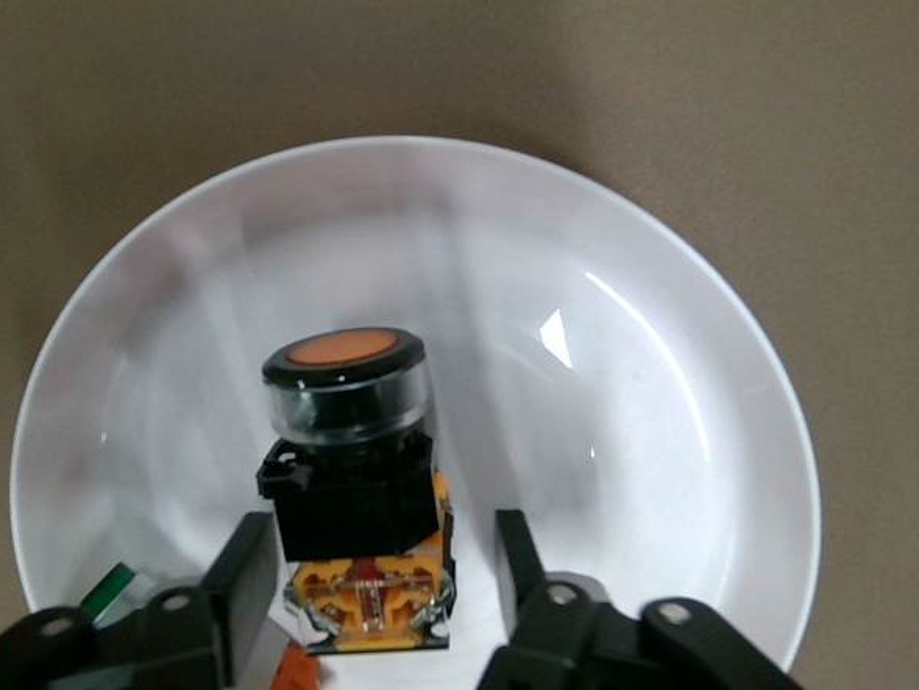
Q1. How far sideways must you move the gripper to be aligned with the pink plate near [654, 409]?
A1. 2.6 in right

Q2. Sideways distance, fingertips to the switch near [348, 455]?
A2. 0.2 in left

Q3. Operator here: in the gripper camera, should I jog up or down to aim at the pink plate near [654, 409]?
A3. up

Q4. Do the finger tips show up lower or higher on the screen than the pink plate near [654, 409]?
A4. lower

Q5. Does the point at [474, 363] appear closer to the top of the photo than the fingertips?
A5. yes

